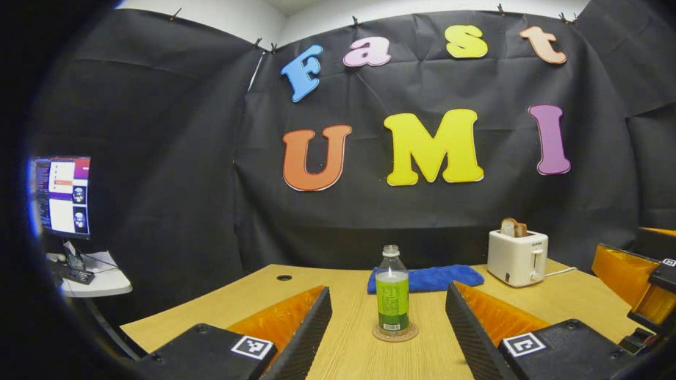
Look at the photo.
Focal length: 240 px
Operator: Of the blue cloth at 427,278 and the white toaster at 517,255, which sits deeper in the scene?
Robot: the blue cloth
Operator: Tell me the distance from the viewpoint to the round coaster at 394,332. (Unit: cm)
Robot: 33.2 centimetres
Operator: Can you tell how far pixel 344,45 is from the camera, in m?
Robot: 0.964 metres
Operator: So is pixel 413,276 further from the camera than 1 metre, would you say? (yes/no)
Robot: no
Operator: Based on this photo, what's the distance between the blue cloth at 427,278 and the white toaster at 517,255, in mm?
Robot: 256 millimetres
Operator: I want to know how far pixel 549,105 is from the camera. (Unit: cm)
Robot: 54.9 centimetres
